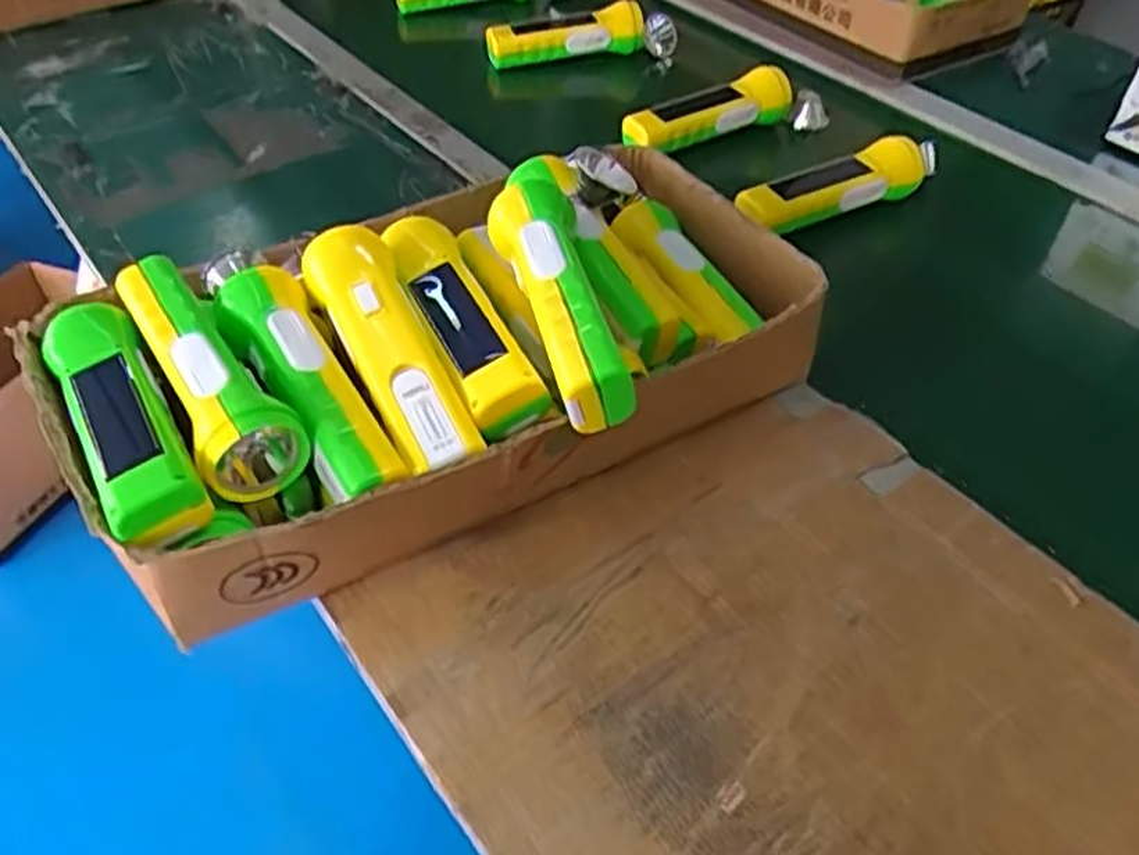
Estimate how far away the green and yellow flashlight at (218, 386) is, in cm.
48.0
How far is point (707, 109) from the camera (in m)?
0.833
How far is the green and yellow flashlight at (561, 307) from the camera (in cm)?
49.9
